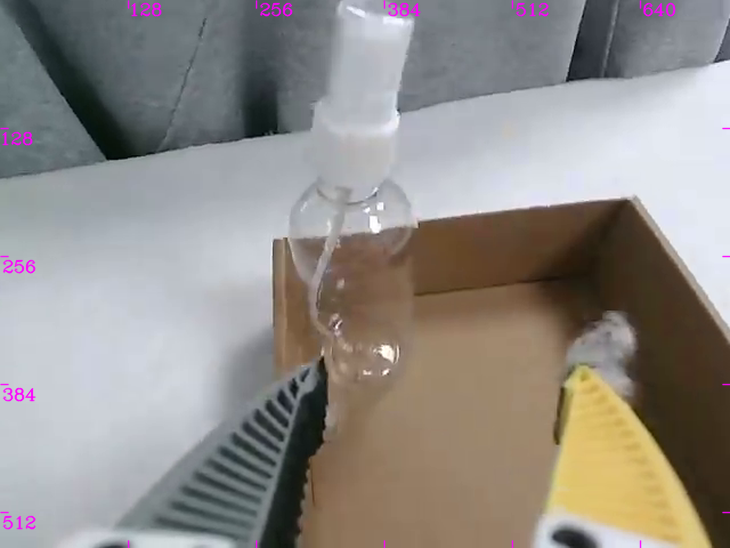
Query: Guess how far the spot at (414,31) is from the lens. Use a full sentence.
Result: The depth of the spot at (414,31) is 12.3 in.
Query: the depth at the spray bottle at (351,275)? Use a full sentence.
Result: The z-distance from the camera to the spray bottle at (351,275) is 7.2 in.
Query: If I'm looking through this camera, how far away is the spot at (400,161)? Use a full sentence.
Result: Relative to the camera, the spot at (400,161) sits at a depth of 13.2 in.
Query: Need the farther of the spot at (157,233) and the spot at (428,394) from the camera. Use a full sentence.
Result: As for the spot at (157,233) and the spot at (428,394), the farther away is the spot at (157,233).
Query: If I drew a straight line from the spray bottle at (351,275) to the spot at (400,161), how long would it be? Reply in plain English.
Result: Straight-line distance, the spray bottle at (351,275) to the spot at (400,161): 6.7 in.
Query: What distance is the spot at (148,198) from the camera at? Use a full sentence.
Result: The estimated depth of the spot at (148,198) from the camera is 12.5 in.
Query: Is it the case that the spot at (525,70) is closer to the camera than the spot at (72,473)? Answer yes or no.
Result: No.
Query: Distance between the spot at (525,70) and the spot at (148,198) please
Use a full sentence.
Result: The real-world distance between the spot at (525,70) and the spot at (148,198) is approximately 10.3 in.
